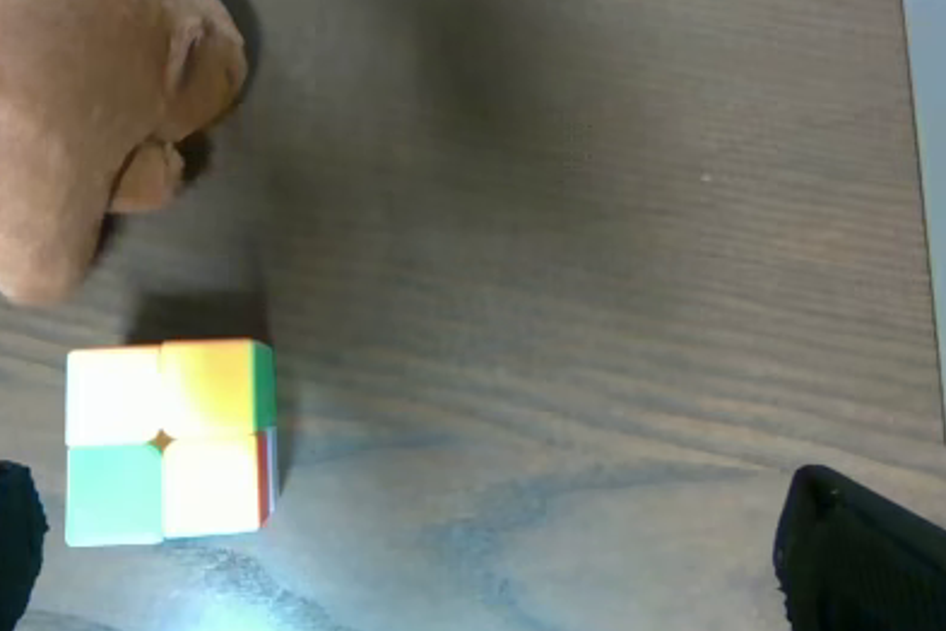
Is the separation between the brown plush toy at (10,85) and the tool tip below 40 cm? Yes.
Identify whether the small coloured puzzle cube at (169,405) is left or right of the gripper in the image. Left!
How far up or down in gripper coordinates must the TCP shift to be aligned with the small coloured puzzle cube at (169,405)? Down by 5.8 cm.
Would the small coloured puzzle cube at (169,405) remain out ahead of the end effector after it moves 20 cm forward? No.
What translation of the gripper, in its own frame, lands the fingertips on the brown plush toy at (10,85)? Left by 9.2 cm; up by 2.1 cm; forward by 11.1 cm.
